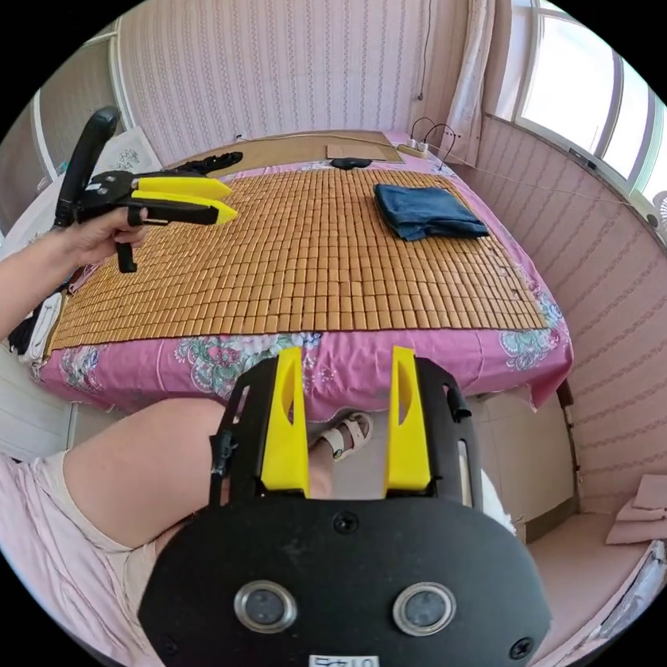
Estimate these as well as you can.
What is the depth value of pixel column 377, row 362? Report lengths in cm. Answer in JSON.
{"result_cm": 38.8}
how far apart pixel column 473, row 266 and pixel column 271, row 460
Report lengths in cm. Answer in JSON.
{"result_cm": 61.7}
Is pixel column 405, row 467 set back farther from the camera than pixel column 473, row 266? Answer in JSON.
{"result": false}
Which has the larger depth value, pixel column 354, row 192 or pixel column 292, row 520? Answer in JSON.
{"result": "pixel column 354, row 192"}
Depth estimate for pixel column 297, row 463, please. Report lengths in cm. Answer in JSON.
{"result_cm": 6.1}
